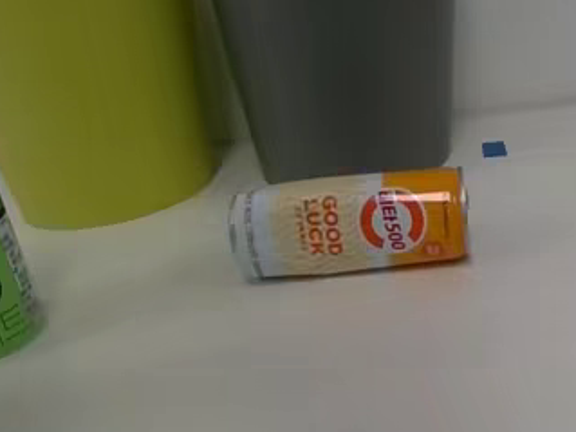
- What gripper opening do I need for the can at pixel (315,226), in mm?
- I'd say 52 millimeters.
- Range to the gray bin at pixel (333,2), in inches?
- The camera is 18.2 inches from the gray bin at pixel (333,2).
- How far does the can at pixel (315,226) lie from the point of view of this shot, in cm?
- I'd say 39.3 centimeters.
